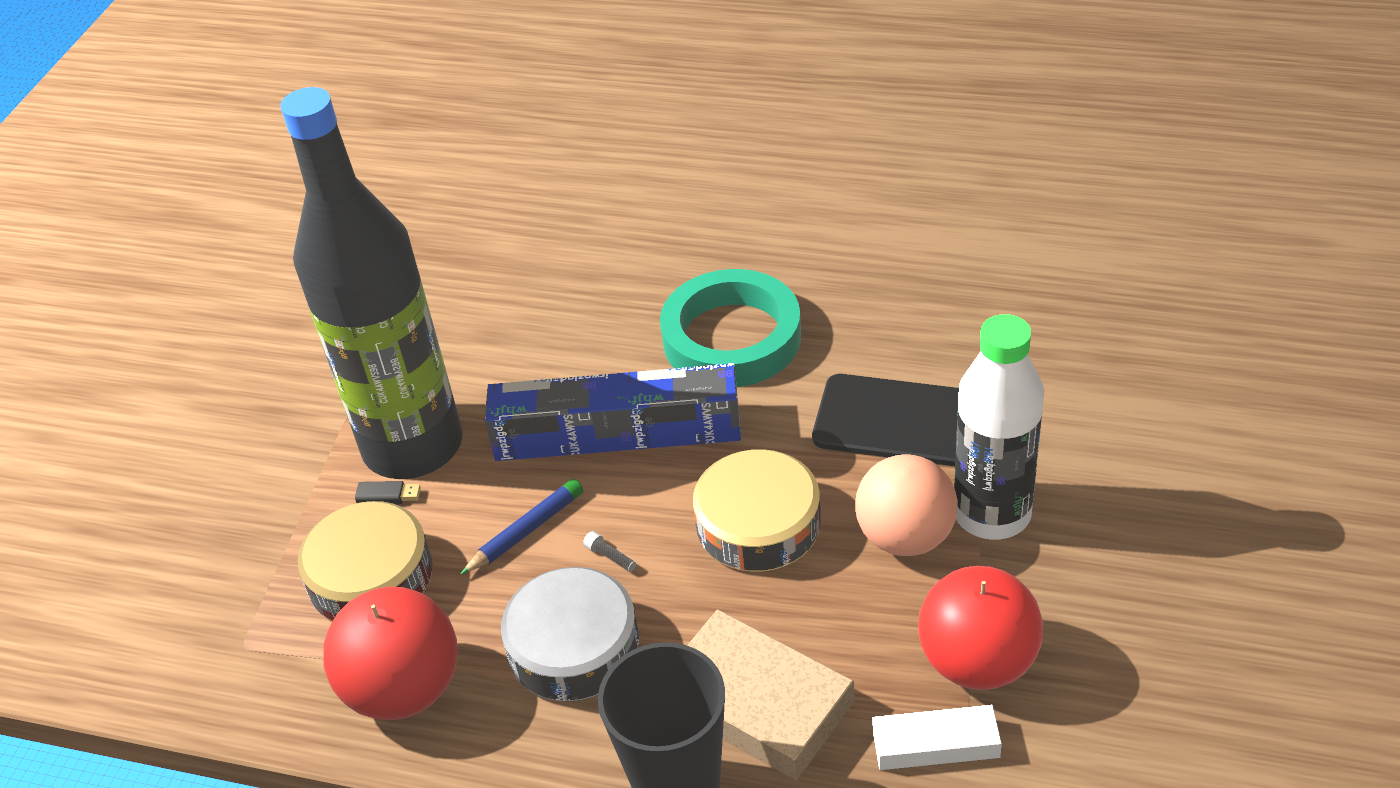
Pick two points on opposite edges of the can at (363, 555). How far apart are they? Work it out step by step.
Actual size ≈ 8.4 cm
Edges: (300, 575), (424, 537)
Size in the image = sqrt((424 - 300)^2 + (575 - 537)^2) = 130 px
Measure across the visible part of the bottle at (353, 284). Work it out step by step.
Actual size ≈ 7.5 cm
Edges: (306, 300), (416, 264)
Size in the image = sqrt((416 - 306)^2 + (300 - 264)^2) = 116 px
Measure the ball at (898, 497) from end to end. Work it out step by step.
Actual size ≈ 6.4 cm
Edges: (870, 469), (941, 540)
Size in the image = sqrt((941 - 870)^2 + (540 - 469)^2) = 100 px
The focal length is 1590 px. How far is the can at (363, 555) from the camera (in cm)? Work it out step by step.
Distance from the camera = focal length * actual size / size in the image = 1590 * 8.4 / 130 = 102.7 cm
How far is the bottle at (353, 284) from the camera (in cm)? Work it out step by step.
Distance from the camera = focal length * actual size / size in the image = 1590 * 7.5 / 116 = 102.8 cm
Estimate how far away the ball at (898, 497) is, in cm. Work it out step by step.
Distance from the camera = focal length * actual size / size in the image = 1590 * 6.4 / 100 = 101.8 cm
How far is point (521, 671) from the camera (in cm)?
98.8
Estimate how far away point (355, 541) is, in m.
1.06
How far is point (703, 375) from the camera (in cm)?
112.8
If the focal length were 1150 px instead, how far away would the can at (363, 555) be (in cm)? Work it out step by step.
Distance from the camera = focal length * actual size / size in the image = 1150 * 8.4 / 130 = 74.3 cm
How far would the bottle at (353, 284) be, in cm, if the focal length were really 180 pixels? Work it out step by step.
Distance from the camera = focal length * actual size / size in the image = 180 * 7.5 / 116 = 11.6 cm
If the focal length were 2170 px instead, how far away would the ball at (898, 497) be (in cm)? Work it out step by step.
Distance from the camera = focal length * actual size / size in the image = 2170 * 6.4 / 100 = 138.9 cm
